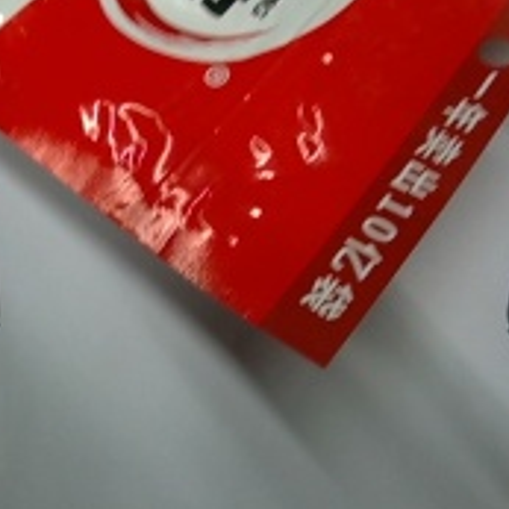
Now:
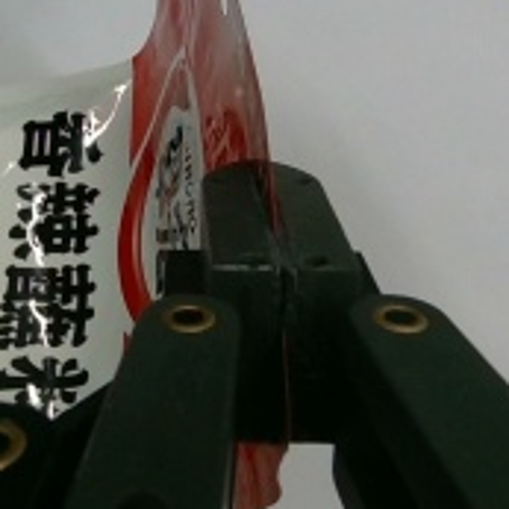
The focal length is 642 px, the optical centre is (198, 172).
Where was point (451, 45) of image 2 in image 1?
out of view
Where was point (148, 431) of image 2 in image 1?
on the gripper
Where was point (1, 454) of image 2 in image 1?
on the gripper
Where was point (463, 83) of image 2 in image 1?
out of view
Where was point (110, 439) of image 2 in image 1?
on the gripper
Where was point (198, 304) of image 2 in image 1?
on the gripper
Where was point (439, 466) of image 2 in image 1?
on the gripper
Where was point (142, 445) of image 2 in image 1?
on the gripper
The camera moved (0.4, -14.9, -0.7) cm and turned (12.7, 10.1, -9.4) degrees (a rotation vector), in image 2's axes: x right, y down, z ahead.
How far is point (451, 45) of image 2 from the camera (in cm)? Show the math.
Same point in image 1: out of view, so can't triangulate
Estimated depth ≈ 35.1 cm
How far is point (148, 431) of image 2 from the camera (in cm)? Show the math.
Same point in image 1: it moves with the camera, so can't triangulate
Estimated depth ≈ 5.6 cm
